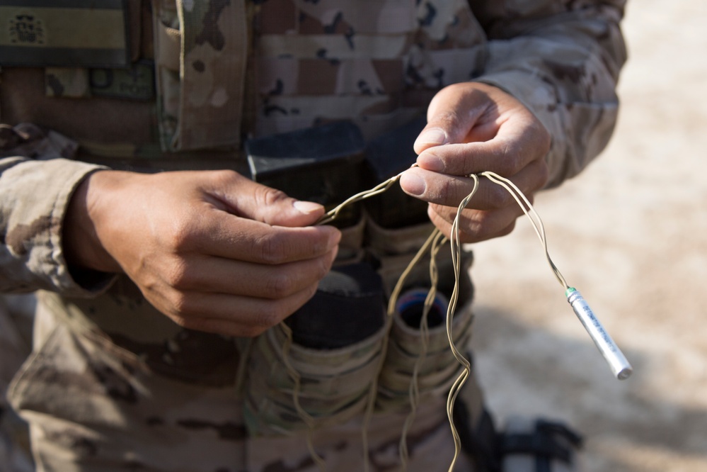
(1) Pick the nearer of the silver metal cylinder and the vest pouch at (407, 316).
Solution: silver metal cylinder
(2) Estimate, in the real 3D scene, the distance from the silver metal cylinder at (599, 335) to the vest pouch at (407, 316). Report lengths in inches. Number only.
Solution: 11.0
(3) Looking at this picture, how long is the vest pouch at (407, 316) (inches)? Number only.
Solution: 5.8
